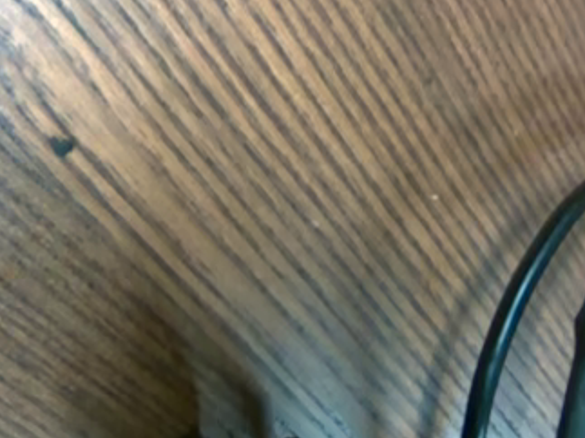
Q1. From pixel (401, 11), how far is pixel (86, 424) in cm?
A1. Approximately 7.9 centimeters.

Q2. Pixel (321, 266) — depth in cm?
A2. Approximately 9.6 centimeters.

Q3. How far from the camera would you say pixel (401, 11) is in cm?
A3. Approximately 9.2 centimeters.

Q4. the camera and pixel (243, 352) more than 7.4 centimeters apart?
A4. Yes.

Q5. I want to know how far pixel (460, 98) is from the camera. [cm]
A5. Approximately 9.8 centimeters.

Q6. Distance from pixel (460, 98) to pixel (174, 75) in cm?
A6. Approximately 4.6 centimeters.

